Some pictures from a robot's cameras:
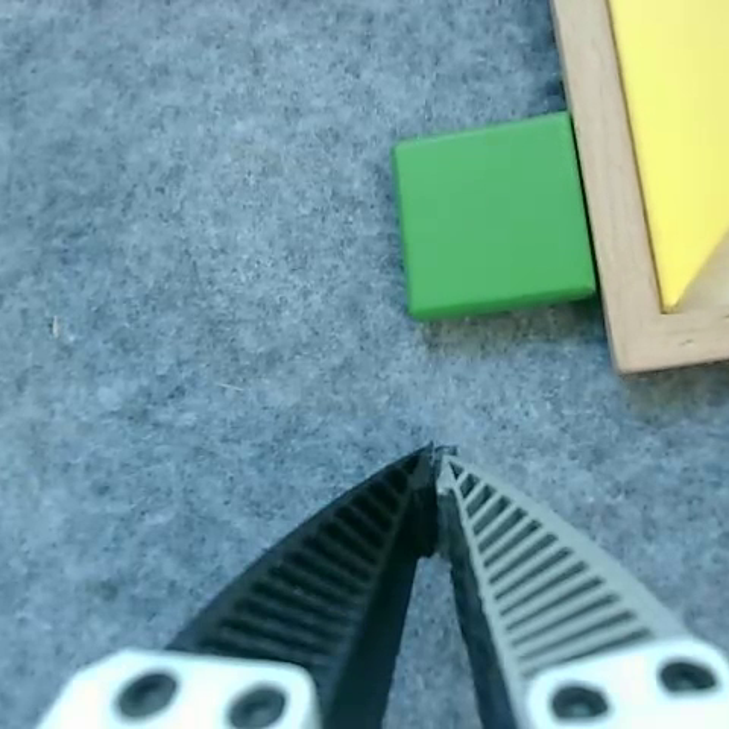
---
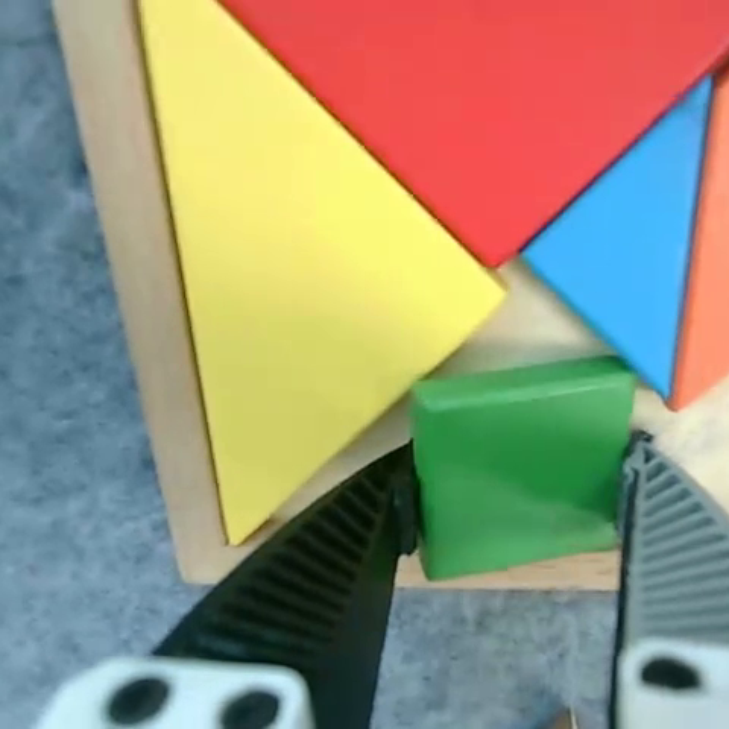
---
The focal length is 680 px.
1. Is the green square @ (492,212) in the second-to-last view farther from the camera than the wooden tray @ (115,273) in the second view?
Yes
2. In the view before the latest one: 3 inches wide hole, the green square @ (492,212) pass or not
Yes
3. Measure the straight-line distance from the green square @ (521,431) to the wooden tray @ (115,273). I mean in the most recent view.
2.5 inches
